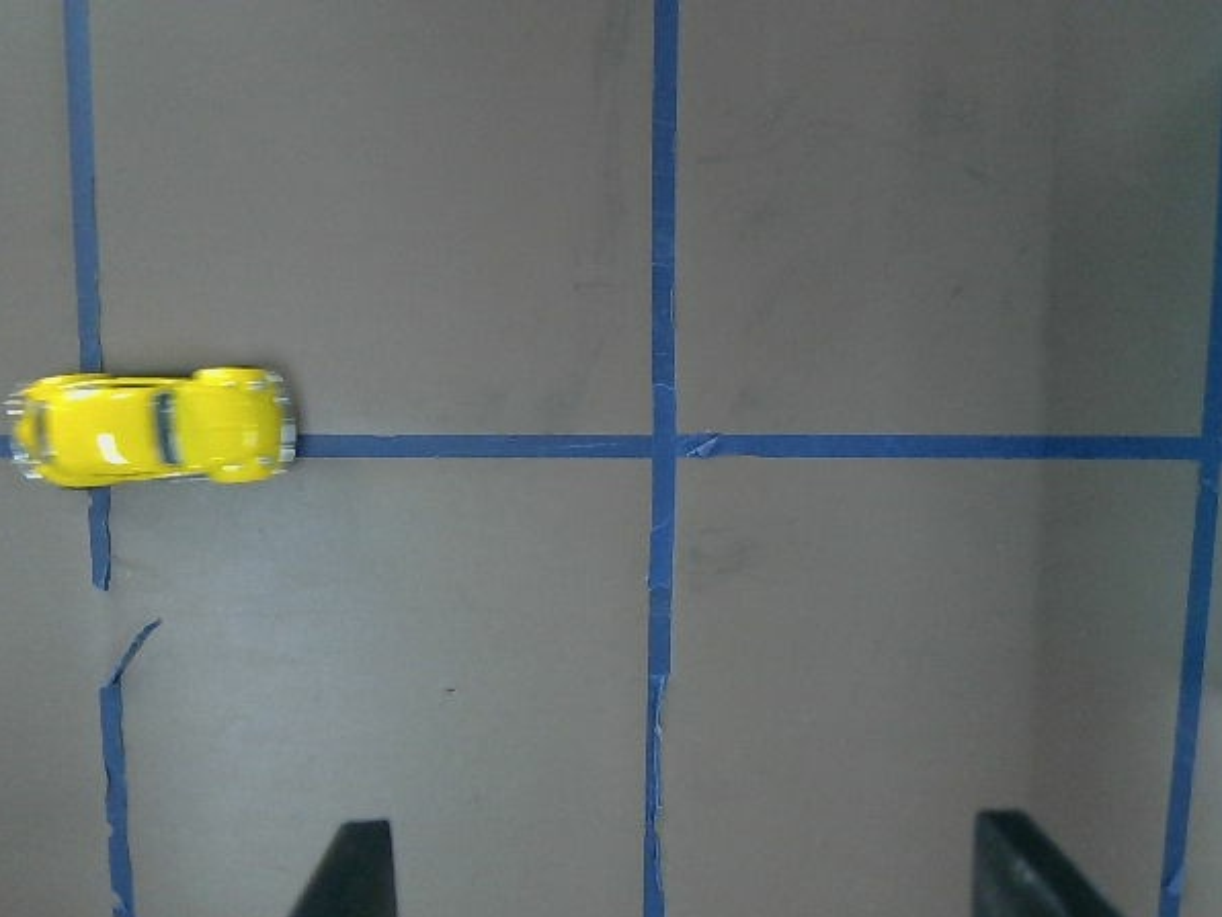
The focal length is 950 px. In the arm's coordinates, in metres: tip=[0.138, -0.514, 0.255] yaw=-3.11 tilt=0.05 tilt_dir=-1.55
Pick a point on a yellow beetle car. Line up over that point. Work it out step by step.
Yellow beetle car: at (85, 429)
Where the gripper would land: (636, 587)
Error right in the picture ≈ -0.223 m
Error up in the picture ≈ 0.075 m
Picture right, in the arm's axes = (cos(yaw), sin(yaw)) = (cos(-3.11), sin(-3.11)) = (-1.000, -0.032)
Picture up, in the arm's axes = (-sin(yaw), cos(yaw)) = (0.032, -1.000)
Move = error right × picture right + error up × picture up = -0.223 × (-1.000, -0.032) + 0.075 × (0.032, -1.000) = (0.225, -0.068) m
Goal = tip + move = (0.138, -0.514) + (0.225, -0.068) = (0.363, -0.582) m
Length of the move = √(0.225² + (-0.068)²) = 0.235 m
Lined up before moving (within 0.02 m)? 0.235 ≥ 0.02, so no
